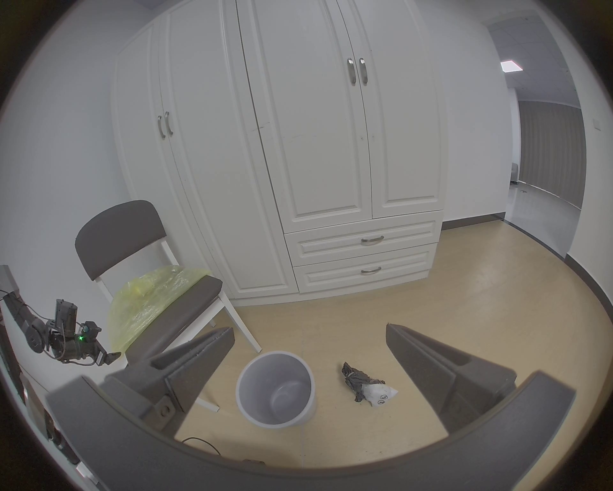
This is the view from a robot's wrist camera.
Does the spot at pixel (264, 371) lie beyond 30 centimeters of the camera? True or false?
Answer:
True.
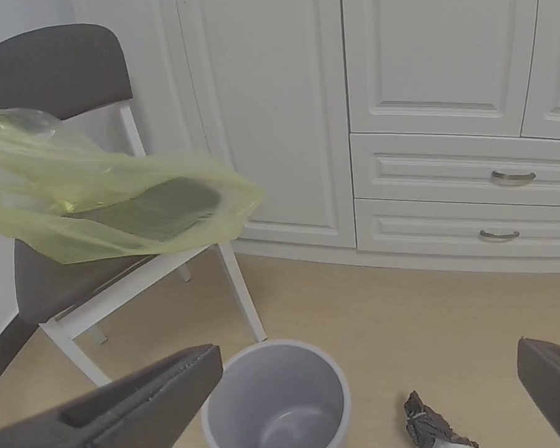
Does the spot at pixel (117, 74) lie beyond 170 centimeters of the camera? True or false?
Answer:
False.
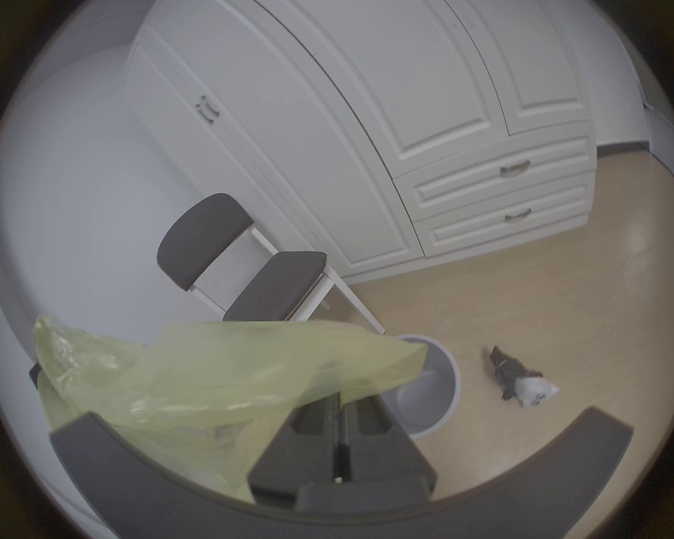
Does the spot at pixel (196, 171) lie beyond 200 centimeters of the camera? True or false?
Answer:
False.
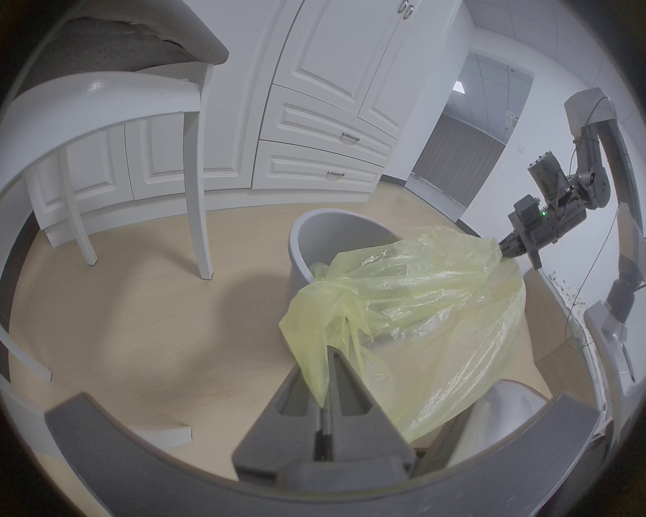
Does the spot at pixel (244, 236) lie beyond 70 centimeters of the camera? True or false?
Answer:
False.
